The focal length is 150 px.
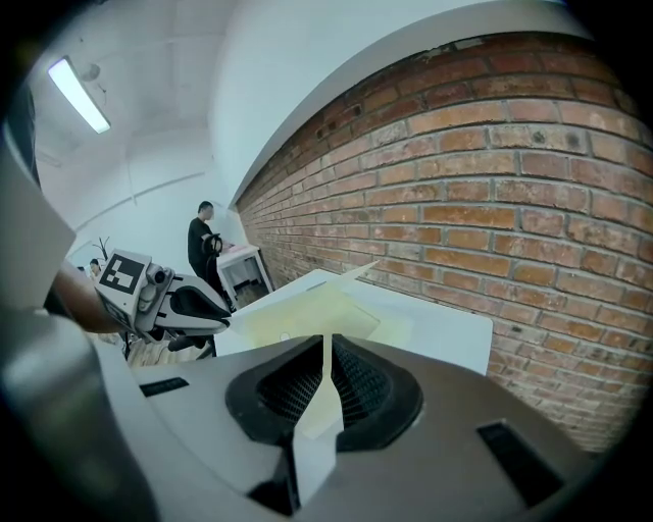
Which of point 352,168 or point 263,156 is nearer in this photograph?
point 352,168

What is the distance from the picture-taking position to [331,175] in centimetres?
57.5

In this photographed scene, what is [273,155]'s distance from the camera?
2.738 ft

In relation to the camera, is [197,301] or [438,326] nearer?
[197,301]

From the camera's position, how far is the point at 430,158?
302mm

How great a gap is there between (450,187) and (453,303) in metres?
0.333

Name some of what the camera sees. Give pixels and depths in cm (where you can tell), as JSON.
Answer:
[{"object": "person", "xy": [204, 245]}, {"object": "folder", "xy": [306, 312]}, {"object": "table", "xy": [439, 331], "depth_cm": 33.6}]

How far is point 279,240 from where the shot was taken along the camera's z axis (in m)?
1.279

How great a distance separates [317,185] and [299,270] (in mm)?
684

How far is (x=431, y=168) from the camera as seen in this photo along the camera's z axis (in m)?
0.312

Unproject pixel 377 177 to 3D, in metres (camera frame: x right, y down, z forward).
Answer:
(0.158, -0.261, 0.438)

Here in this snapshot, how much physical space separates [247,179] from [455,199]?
1350 mm

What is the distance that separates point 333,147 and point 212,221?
255.9cm

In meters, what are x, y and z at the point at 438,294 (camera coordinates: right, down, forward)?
(0.350, 0.104, 0.418)

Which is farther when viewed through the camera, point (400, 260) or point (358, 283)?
point (358, 283)

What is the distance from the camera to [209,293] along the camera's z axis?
204mm

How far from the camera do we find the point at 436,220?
0.355 m

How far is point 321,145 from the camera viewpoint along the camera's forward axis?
54.2 centimetres
